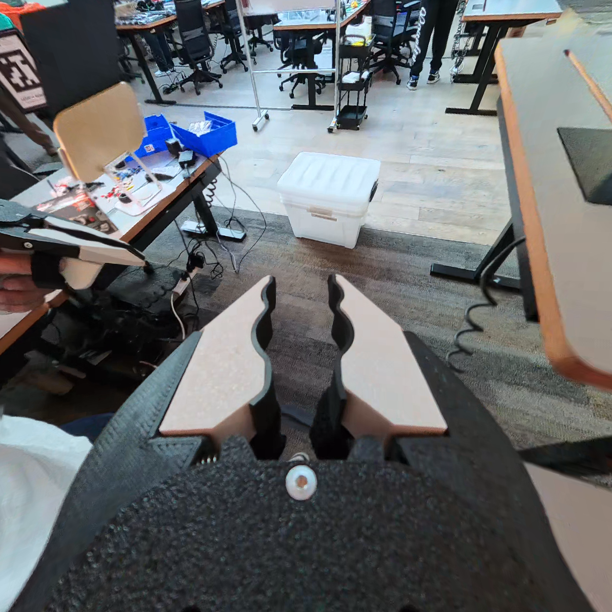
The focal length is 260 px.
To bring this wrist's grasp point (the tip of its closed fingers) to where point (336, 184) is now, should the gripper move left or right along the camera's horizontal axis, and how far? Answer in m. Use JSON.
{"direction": "right", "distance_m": 0.177}

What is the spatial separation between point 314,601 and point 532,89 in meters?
0.961

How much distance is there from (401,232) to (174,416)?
6.552 feet

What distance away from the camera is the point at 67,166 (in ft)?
2.742

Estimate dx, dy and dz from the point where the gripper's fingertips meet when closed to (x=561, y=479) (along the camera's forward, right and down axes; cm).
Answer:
(32.9, 47.9, 34.0)

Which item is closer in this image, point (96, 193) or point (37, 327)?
point (37, 327)

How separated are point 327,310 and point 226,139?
1.038 m

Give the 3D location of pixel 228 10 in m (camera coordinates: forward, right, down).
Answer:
(3.983, -1.209, -4.581)

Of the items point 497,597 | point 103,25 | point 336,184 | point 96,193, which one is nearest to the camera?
point 497,597

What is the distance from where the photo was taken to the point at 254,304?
0.109m

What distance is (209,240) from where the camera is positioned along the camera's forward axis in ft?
6.470

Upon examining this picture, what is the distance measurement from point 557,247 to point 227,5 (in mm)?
5983

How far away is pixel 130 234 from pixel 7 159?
1131mm

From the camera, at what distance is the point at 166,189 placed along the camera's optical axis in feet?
3.720

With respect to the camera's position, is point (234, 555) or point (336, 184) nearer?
point (234, 555)

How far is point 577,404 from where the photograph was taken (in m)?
1.140

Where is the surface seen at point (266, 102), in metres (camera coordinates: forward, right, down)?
(3.575, -0.548, -2.838)

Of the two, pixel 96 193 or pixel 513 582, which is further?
pixel 96 193

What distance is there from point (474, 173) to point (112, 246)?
272.4 centimetres

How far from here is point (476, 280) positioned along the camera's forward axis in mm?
1545

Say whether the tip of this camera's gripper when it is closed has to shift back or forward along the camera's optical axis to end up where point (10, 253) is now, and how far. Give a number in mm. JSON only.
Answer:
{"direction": "forward", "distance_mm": 106}

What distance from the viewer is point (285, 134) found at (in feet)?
9.660

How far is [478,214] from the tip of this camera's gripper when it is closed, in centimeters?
224.4

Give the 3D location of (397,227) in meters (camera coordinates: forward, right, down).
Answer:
(1.886, 0.673, -0.579)

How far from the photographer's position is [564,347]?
0.828 feet

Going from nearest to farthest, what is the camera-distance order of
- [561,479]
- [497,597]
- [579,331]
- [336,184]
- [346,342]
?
1. [497,597]
2. [346,342]
3. [579,331]
4. [561,479]
5. [336,184]

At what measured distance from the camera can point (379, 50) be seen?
12.192ft
